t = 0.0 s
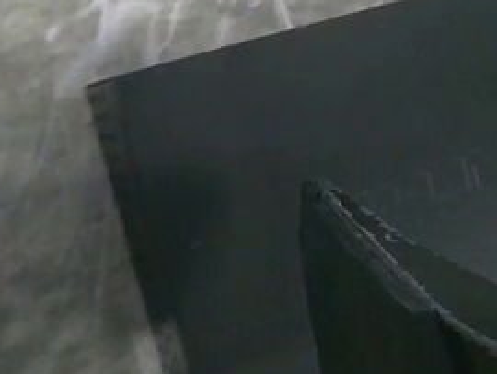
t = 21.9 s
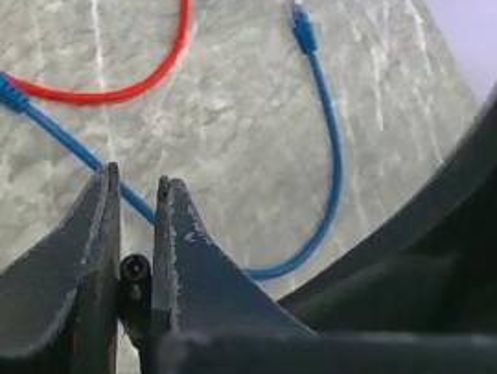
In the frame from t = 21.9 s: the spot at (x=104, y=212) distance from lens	4.7in
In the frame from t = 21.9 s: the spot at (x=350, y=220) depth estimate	21.0in
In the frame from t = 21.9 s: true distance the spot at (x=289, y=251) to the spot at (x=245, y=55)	5.5in
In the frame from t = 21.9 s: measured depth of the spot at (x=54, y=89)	14.9in
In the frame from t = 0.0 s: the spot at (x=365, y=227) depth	4.6in
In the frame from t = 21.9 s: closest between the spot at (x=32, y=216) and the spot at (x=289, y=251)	the spot at (x=32, y=216)
